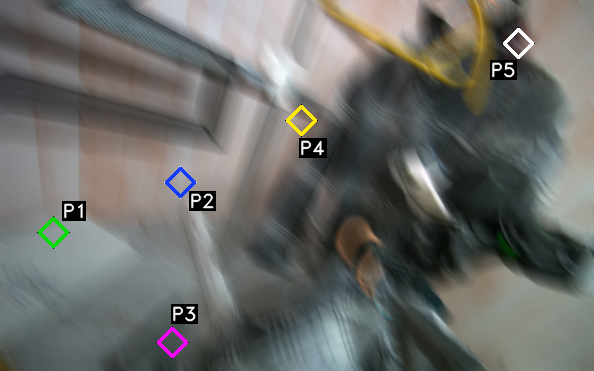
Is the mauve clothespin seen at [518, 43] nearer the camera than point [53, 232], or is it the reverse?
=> The mauve clothespin seen at [518, 43] is nearer.
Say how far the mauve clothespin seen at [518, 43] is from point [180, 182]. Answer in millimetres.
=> Estimated: 664 mm.
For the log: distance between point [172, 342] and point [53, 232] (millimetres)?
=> It's about 464 mm.
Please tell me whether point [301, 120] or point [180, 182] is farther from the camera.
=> Point [301, 120], I'd say.
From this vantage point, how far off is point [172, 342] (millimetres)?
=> It's 79 mm away.
